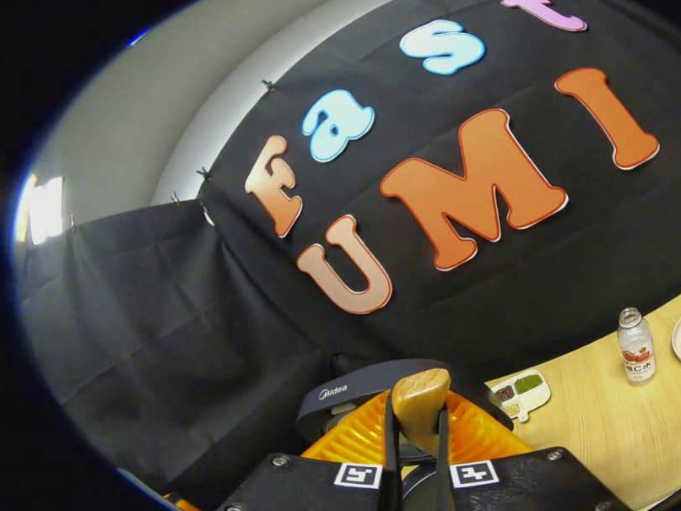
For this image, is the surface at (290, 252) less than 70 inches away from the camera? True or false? true
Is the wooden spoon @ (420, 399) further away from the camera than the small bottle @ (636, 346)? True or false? false
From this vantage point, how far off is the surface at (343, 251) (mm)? 768 millimetres
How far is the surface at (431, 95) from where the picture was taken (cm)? 51.2 centimetres
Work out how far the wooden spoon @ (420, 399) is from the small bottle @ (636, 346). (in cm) 43.9 centimetres
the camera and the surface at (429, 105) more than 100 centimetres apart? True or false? false
